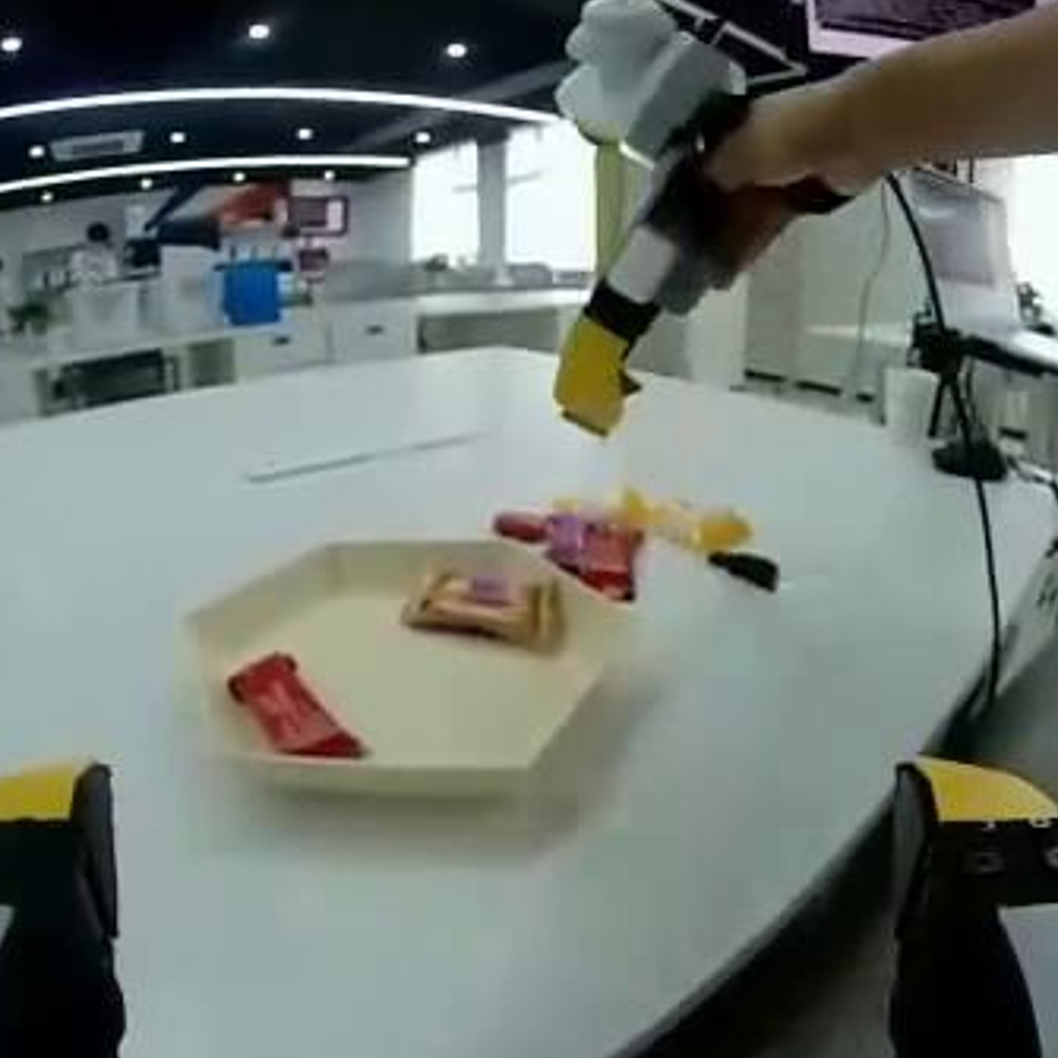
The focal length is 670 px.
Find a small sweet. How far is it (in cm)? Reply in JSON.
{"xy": [500, 607], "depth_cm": 34.4}
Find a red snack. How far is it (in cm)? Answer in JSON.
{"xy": [270, 686], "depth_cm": 27.4}
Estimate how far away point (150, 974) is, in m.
0.146
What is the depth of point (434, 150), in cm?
530.5
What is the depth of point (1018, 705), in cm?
27.1
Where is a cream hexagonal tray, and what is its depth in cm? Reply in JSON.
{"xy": [453, 712], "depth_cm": 28.5}
